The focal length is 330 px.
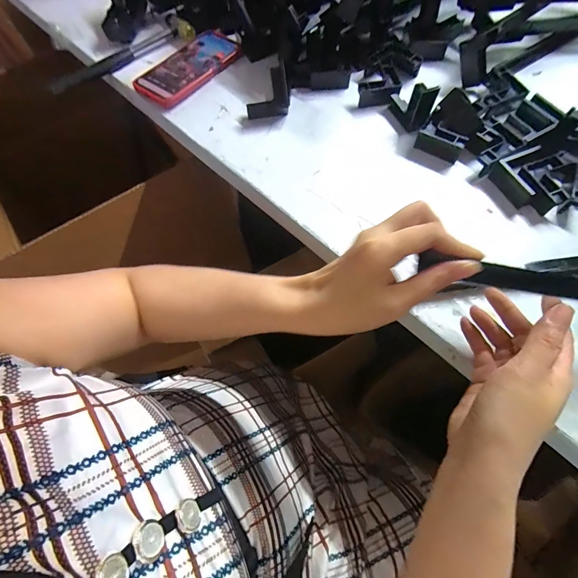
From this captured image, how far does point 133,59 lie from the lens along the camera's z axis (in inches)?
20.46

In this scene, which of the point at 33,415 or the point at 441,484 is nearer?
the point at 33,415

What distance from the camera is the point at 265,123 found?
1.463ft

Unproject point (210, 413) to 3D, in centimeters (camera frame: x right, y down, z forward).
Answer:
(-9.1, 14.6, 38.2)

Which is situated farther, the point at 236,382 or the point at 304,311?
the point at 236,382

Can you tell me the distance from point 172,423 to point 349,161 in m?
0.356

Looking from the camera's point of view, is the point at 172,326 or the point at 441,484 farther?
the point at 172,326

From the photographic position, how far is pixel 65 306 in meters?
0.268

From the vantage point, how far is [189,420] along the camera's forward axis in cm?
36.4

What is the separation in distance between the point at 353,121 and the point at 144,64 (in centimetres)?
34.1

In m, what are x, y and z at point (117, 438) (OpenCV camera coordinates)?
(-0.121, 0.106, 0.232)

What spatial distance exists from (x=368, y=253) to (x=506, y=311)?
138 millimetres

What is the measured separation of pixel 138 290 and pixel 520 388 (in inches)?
12.79

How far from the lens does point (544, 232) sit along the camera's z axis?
14.11 inches

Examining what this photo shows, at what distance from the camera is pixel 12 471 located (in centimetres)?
17.2

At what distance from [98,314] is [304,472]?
12.88 inches

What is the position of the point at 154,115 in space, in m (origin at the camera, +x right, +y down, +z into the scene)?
(-0.190, -0.246, 0.464)

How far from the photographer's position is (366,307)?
0.803 ft

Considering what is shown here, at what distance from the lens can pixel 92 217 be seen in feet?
1.607

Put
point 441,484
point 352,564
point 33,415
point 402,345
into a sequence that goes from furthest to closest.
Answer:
point 402,345
point 352,564
point 441,484
point 33,415

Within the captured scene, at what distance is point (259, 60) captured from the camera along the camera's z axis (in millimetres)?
498

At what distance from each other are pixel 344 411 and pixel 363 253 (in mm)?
566

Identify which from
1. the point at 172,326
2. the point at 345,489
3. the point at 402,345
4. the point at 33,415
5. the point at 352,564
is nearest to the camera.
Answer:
the point at 33,415
